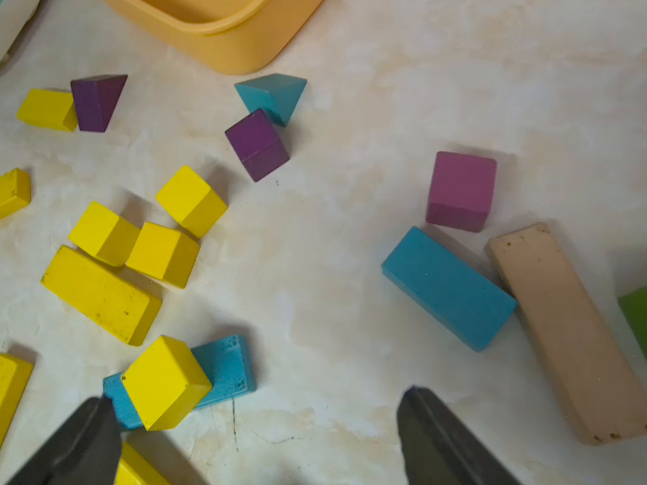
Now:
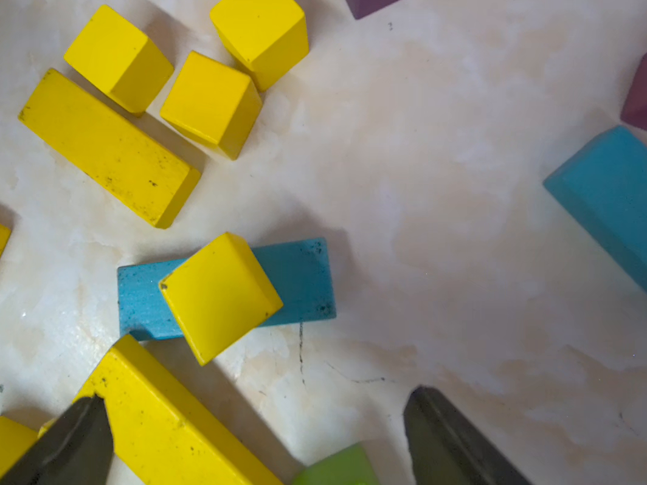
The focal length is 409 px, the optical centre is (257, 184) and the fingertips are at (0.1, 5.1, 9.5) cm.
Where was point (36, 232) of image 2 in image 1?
[51, 364]
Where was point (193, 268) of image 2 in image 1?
[141, 362]
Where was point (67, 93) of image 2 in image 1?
[72, 260]
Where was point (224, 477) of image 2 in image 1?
out of view
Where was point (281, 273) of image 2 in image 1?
[211, 363]
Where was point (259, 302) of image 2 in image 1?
[183, 378]
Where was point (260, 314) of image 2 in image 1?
[196, 393]
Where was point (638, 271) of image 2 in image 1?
[448, 324]
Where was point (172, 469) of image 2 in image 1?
out of view
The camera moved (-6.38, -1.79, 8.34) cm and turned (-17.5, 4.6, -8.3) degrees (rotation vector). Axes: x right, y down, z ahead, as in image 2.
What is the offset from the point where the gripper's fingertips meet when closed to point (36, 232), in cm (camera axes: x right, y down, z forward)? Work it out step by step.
Match in image 1: (51, 364)
Lens distortion: small, but non-square pixels can throw off triangulation
Estimated depth ≈ 20.4 cm
Right of the camera ≈ -11.0 cm
Down from the camera ≈ 2.2 cm
From the fingertips = (right, down, depth) - fingertips = (-11.0, 2.2, 20.4) - (0.1, 5.1, 9.5) = (-11.1, -2.9, 10.9) cm
If I closed now, would that point be between the fingertips? no
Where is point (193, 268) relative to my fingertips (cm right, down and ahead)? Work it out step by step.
Match in image 1: (141, 362)
Lens distortion: small
Corrected for the turn = (141, 362) rotated by (17.5, -4.6, 8.3) degrees = (100, 211)
Shift in x = 100 - 193 = -93 px
Pixels from centre = 100 - 257 = -157 px
Depth = (focal length · move right - pixels from centre · move ahead) / shift = (409 · (-6.38) - (-157) · 8.34) / (-93) = (-2609.42 - (-1309.38)) / (-93) = -1300.04 / (-93) = 14.0 cm
Right of the camera ≈ -2.2 cm
Down from the camera ≈ 2.7 cm
From the fingertips = (right, down, depth) - fingertips = (-2.2, 2.7, 14.0) - (0.1, 5.1, 9.5) = (-2.3, -2.4, 4.5) cm
If I closed now, would that point be between the fingertips? no
